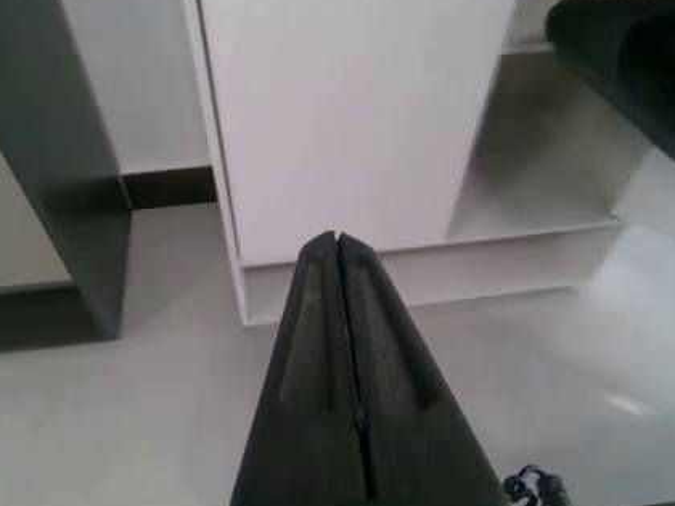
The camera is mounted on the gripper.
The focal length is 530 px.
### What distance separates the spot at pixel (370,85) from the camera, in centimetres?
Its depth is about 44.4 centimetres.

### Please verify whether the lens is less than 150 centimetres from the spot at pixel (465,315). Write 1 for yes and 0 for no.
1

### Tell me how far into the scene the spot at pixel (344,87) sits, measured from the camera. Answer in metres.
About 0.440 metres.

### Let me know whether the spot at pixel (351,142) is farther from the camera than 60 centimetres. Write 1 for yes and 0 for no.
0

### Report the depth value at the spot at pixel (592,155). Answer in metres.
It's 0.678 metres away.

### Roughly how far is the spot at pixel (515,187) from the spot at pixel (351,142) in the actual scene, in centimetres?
About 28.3 centimetres, straight-line.

